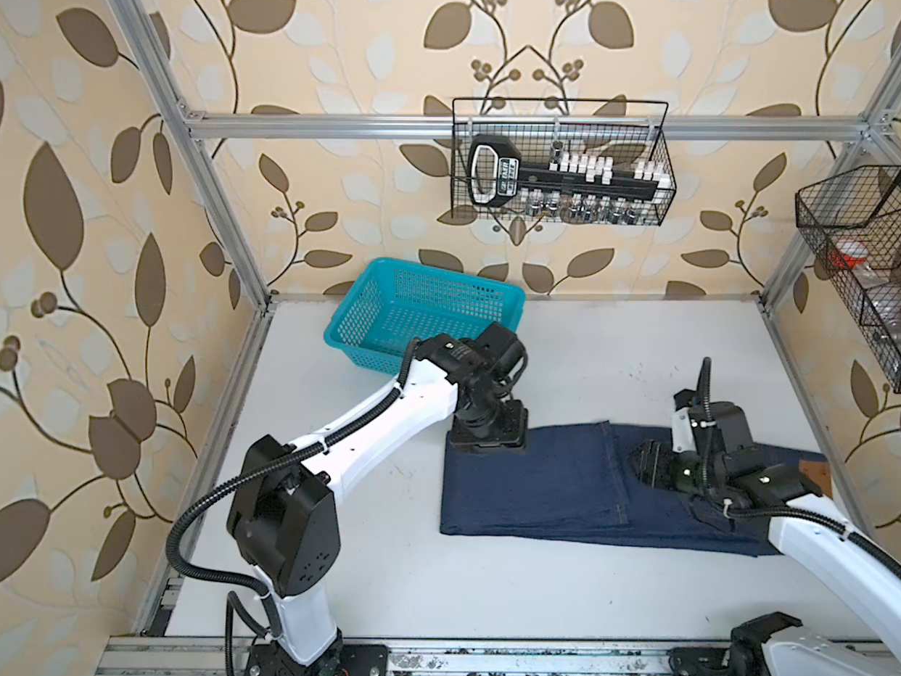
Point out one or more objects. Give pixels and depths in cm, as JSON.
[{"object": "red capped clear container", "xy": [850, 253], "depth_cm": 82.5}, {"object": "black socket tool set", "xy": [561, 185], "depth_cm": 86.0}]
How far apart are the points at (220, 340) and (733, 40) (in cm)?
107.2
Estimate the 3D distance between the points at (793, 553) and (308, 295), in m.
1.074
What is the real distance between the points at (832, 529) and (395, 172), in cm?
87.8
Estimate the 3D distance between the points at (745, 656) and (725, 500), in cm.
21.6
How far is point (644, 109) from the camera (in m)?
0.912
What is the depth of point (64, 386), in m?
0.705
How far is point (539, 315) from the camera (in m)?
1.242
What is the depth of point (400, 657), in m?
0.773
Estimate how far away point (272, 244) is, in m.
1.155
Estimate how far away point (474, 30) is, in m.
0.831
